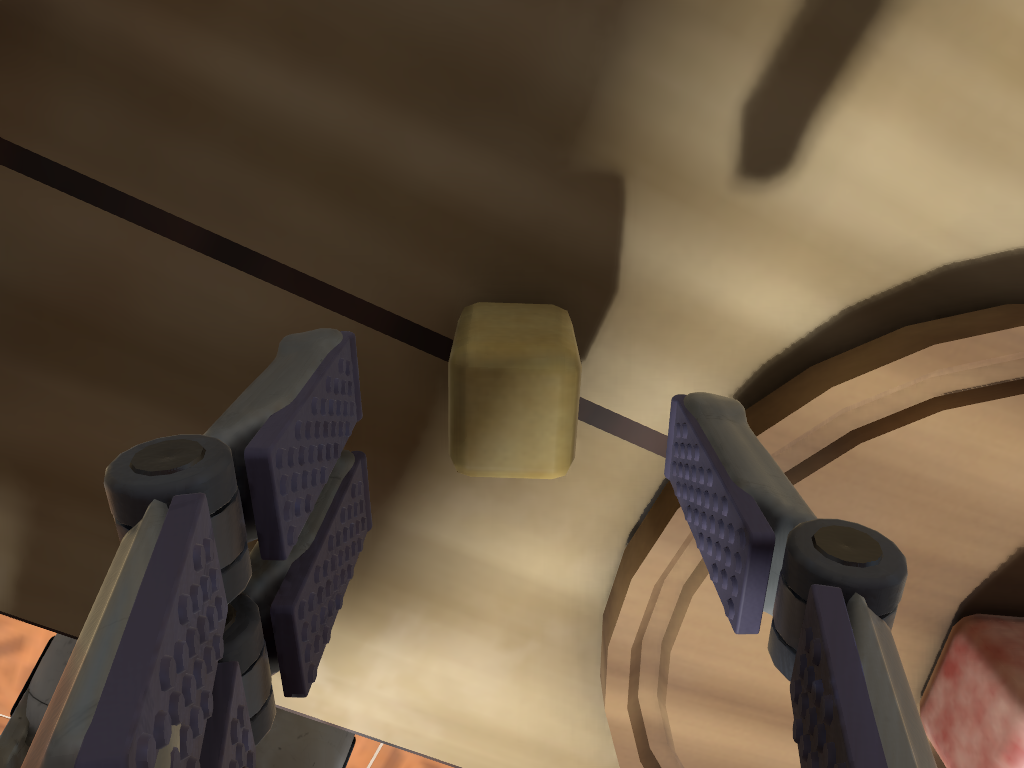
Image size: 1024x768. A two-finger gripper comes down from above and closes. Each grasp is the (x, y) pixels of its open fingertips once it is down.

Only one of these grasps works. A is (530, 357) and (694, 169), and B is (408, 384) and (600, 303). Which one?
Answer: B

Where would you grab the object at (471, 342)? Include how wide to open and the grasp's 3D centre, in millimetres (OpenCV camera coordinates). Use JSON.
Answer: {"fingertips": [[412, 365], [612, 370]], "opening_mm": 53, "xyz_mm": [0, -4, 189]}

